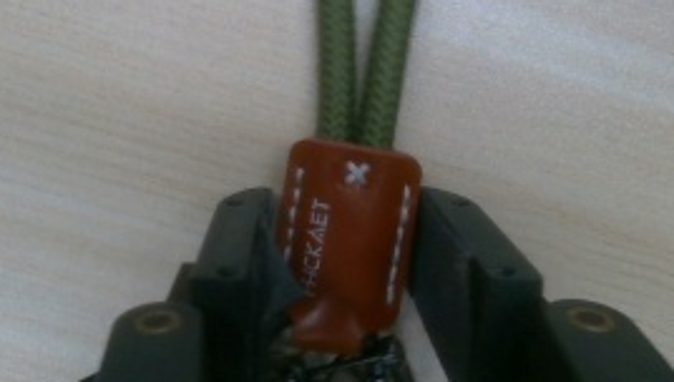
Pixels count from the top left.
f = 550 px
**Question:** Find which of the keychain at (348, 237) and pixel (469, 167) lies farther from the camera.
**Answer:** Pixel (469, 167)

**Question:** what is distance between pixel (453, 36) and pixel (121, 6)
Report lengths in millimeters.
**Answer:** 64mm

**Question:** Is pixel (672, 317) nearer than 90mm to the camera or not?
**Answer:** No

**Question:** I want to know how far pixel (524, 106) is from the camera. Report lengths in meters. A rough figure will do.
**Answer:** 0.11m

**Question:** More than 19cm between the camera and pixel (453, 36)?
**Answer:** No

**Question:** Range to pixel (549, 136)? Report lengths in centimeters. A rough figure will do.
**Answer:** 11cm

